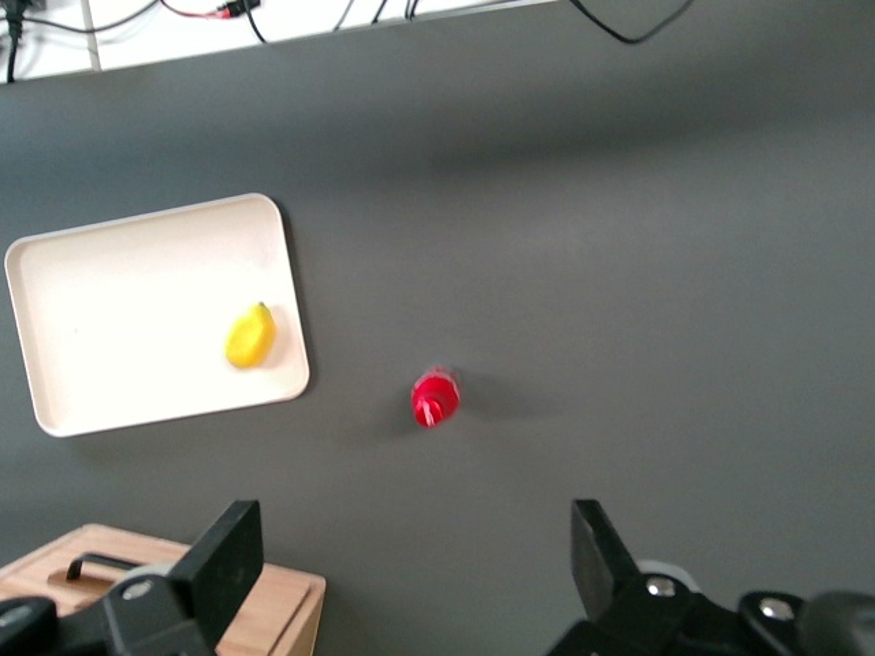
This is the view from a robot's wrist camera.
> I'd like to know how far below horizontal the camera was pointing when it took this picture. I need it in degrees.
87
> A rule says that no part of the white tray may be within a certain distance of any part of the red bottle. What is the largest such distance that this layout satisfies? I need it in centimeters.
14.6
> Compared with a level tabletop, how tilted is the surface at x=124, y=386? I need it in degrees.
0
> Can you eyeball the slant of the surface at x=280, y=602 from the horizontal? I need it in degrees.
87
